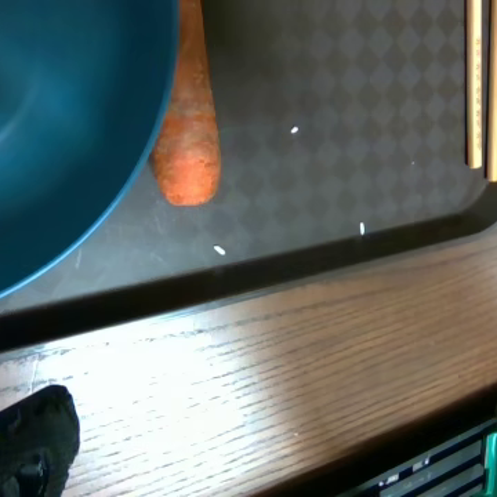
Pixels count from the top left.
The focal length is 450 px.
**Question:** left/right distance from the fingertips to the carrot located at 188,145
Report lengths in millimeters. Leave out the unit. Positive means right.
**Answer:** -37

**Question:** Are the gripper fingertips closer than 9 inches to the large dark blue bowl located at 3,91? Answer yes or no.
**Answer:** Yes

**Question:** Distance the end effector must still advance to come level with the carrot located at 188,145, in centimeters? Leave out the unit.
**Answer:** 10

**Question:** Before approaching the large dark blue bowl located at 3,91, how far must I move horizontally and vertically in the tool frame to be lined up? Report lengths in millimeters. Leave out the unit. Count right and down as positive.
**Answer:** -106, -52

